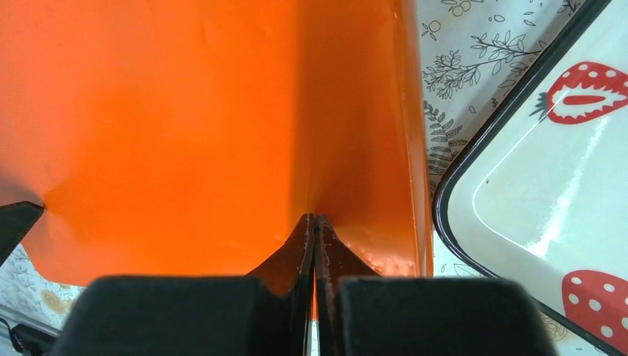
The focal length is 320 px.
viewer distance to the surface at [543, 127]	17.1 cm.
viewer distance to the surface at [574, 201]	18.0 cm.
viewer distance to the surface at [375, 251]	16.4 cm.
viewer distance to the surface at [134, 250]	21.9 cm.
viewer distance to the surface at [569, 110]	16.5 cm.
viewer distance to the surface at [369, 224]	16.2 cm.
